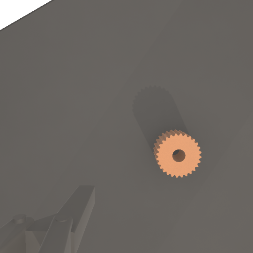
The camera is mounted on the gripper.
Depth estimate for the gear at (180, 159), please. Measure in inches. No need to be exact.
Maybe 8 in.
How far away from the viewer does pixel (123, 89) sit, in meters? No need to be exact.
0.21 m.
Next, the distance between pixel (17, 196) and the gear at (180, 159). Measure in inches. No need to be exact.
~6 in
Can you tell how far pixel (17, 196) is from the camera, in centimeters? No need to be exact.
It's about 23 cm away.
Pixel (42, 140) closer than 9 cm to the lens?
no
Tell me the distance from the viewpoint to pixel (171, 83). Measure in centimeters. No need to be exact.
That's 21 cm.
